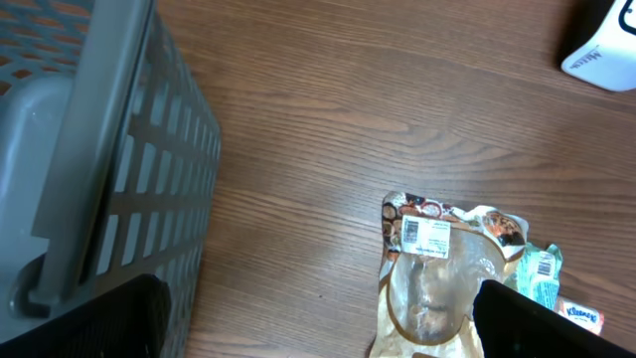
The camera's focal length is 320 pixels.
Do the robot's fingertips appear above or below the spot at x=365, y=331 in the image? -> Above.
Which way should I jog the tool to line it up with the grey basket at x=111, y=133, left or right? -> left
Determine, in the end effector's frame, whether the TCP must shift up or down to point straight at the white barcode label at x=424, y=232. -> down
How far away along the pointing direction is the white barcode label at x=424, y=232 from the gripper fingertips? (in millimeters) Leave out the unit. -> 211
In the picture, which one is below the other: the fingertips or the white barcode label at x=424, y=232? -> The fingertips.
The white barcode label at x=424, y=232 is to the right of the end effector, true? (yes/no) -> Yes.
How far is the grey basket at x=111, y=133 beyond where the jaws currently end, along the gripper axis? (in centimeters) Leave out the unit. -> 3.0
